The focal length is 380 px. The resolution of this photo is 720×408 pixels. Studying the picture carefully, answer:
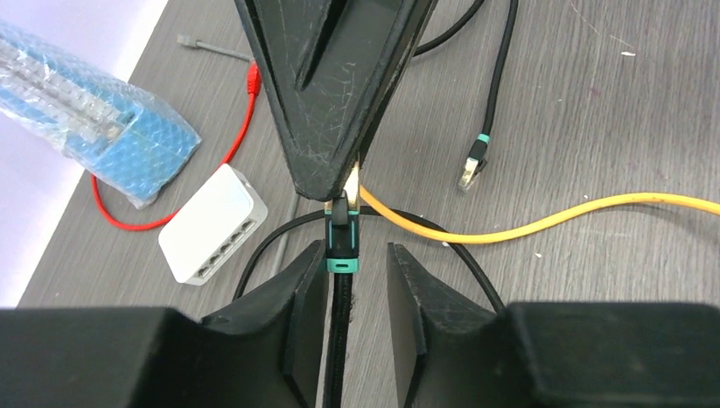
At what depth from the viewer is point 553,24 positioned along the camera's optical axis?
296 mm

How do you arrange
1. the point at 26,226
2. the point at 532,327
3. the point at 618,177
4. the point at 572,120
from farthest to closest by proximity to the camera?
the point at 26,226, the point at 572,120, the point at 618,177, the point at 532,327

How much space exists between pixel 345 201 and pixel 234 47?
415mm

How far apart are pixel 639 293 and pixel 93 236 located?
0.544 m

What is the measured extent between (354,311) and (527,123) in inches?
7.51

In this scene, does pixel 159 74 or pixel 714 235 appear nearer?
pixel 714 235

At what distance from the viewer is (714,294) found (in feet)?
0.663

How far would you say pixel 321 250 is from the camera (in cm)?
13.1

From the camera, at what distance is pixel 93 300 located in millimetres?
417

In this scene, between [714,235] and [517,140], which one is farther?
[517,140]

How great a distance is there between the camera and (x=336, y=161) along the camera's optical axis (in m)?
0.121

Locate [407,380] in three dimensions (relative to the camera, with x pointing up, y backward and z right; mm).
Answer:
(-38, -82, 10)

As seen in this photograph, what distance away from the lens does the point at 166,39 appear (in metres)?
0.538

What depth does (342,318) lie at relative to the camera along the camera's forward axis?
0.131m

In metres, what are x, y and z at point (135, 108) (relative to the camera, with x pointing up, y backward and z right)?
(0.096, -0.377, -0.225)

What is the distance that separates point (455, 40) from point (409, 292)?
11.78 inches

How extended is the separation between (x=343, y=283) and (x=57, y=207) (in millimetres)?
549

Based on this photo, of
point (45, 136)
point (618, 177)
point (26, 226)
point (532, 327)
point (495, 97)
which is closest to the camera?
point (532, 327)

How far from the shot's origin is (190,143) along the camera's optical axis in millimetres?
419

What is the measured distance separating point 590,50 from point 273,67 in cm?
26.3

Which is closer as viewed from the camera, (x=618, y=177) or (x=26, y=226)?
(x=618, y=177)

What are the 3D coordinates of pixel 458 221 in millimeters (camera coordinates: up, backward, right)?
(-13, -275, 72)

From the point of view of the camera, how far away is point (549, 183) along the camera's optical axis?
25.8cm
